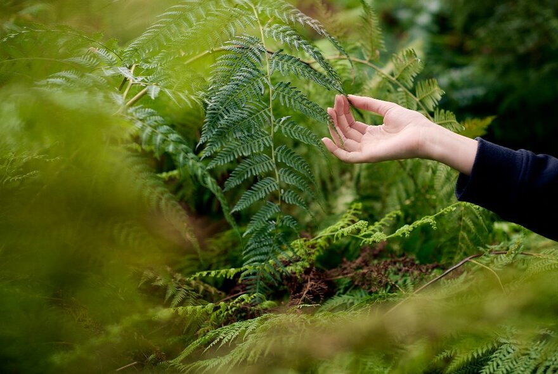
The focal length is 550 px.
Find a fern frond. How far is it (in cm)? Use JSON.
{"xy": [176, 149], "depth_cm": 78.1}
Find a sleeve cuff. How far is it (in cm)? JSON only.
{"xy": [491, 178], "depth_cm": 85.4}
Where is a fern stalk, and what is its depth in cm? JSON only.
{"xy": [271, 111], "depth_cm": 91.1}
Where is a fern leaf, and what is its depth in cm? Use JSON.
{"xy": [299, 102], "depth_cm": 89.4}
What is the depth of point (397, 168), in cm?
126.5
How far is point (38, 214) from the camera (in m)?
0.76
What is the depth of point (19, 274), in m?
0.76
